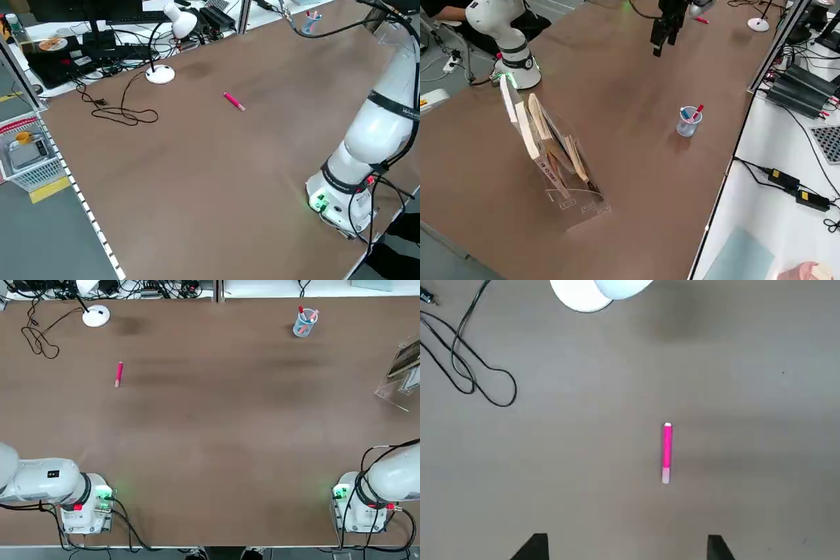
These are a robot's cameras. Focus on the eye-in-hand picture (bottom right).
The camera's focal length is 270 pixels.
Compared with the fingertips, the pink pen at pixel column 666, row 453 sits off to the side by 4.8 centimetres right.
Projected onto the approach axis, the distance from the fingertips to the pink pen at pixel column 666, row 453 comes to 43.3 centimetres.
